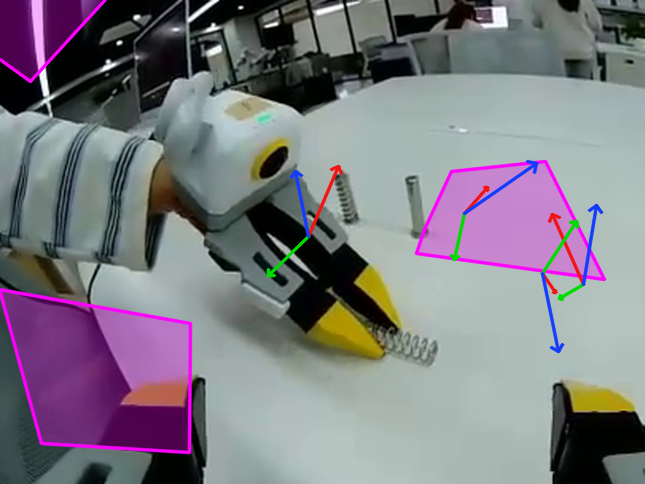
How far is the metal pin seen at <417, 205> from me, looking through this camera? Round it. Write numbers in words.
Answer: eleven inches
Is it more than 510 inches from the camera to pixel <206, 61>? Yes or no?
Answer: no
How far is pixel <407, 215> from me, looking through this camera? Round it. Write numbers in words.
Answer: fourteen inches
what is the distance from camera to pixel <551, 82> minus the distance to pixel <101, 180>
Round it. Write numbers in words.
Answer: twenty inches
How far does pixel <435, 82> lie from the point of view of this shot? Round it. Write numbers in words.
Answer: thirty-seven inches
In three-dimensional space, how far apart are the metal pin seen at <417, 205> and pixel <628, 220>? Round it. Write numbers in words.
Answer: nine inches
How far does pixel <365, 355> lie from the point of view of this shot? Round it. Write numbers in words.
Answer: eight inches
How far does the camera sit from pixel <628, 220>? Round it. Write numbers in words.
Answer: nine inches
